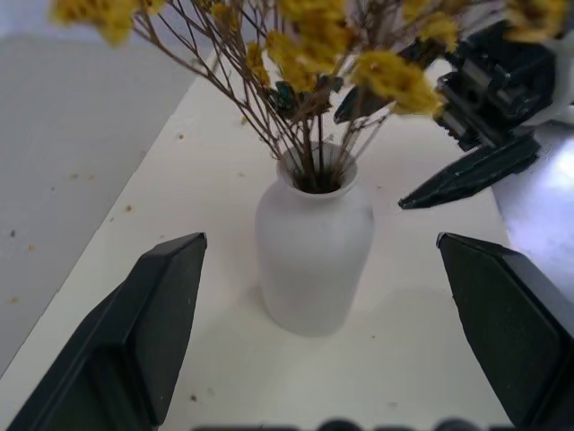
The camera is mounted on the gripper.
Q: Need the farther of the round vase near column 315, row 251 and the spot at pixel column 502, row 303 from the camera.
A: the round vase near column 315, row 251
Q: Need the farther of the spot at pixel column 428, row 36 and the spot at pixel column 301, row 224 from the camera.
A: the spot at pixel column 301, row 224
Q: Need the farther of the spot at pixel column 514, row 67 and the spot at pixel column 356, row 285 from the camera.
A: the spot at pixel column 356, row 285
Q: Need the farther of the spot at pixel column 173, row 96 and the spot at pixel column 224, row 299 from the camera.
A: the spot at pixel column 173, row 96
